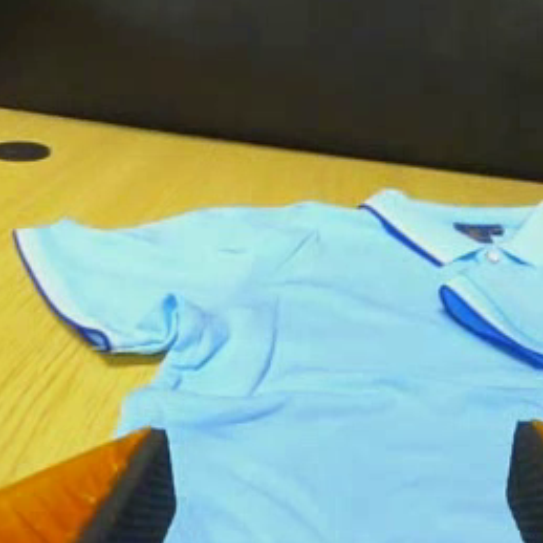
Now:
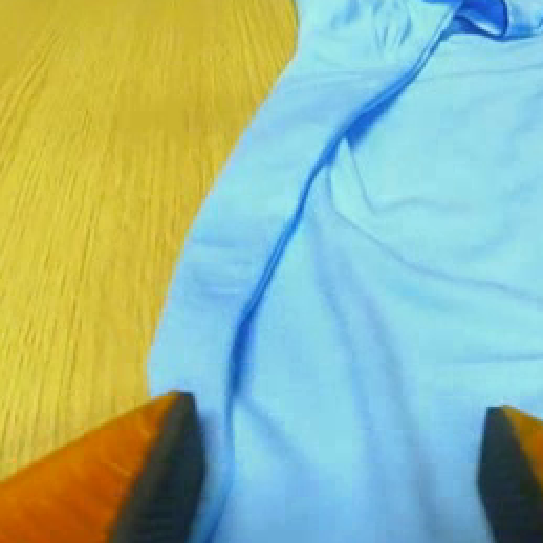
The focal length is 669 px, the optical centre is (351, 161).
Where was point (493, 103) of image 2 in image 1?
out of view
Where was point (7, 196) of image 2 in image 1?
out of view
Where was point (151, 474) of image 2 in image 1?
on the gripper
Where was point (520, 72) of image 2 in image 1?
out of view
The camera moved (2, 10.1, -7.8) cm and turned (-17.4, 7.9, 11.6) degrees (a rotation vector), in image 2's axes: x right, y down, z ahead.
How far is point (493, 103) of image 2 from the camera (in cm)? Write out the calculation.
Same point in image 1: out of view, so can't triangulate
Estimated depth: about 29.9 cm
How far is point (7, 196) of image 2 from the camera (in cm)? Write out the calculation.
Same point in image 1: out of view, so can't triangulate
Estimated depth: about 22.9 cm
